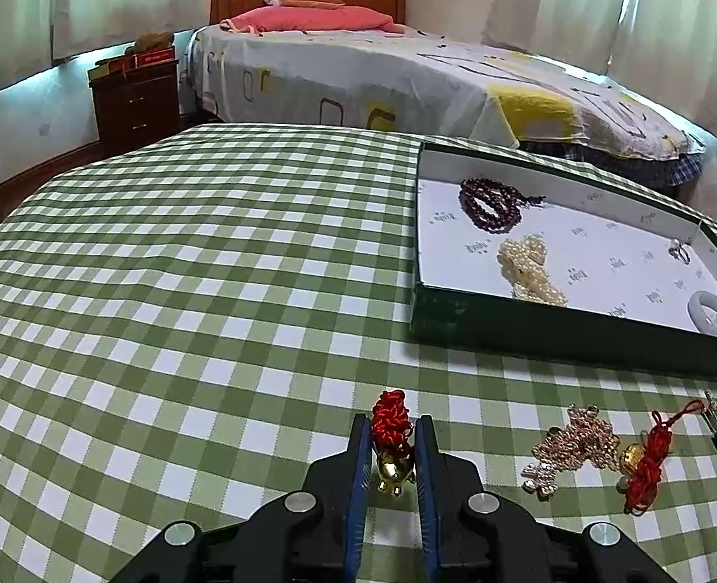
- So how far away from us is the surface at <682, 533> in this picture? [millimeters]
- approx. 107 mm
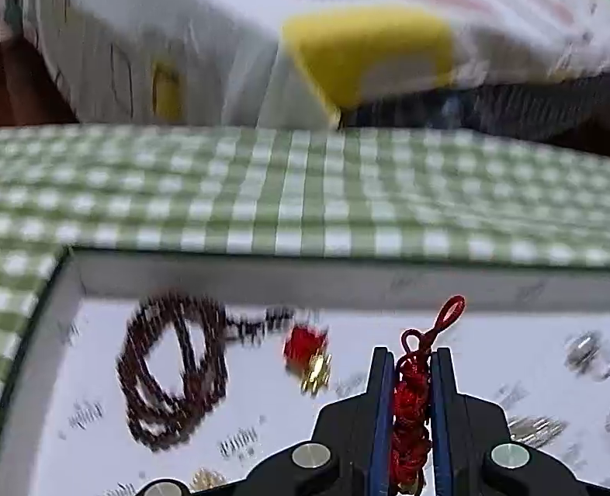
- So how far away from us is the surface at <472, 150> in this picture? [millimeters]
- approx. 405 mm
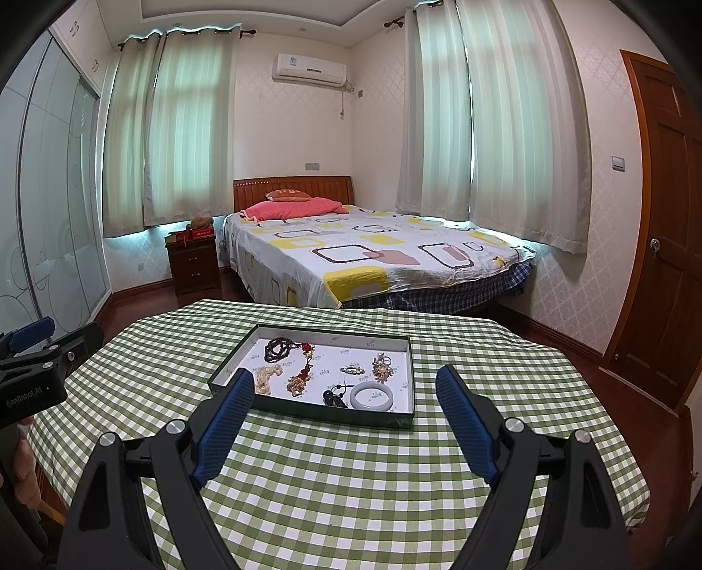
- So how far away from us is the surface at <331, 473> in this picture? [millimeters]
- approx. 290 mm
